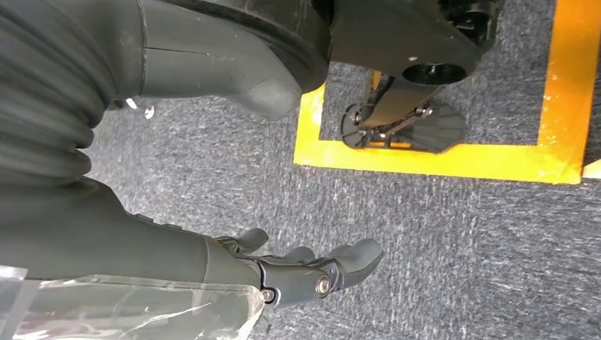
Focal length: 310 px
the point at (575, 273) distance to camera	558 mm.
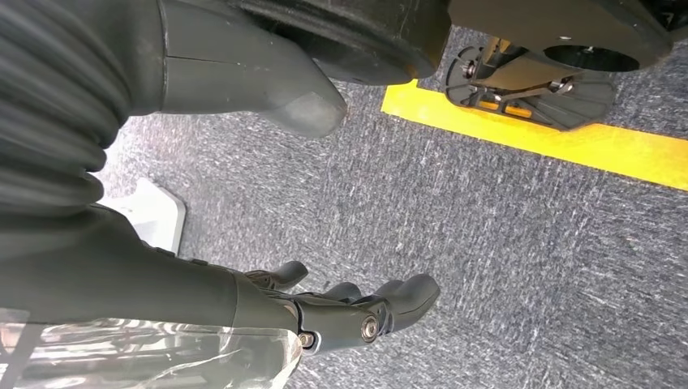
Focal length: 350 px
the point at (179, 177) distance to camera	1391 mm.
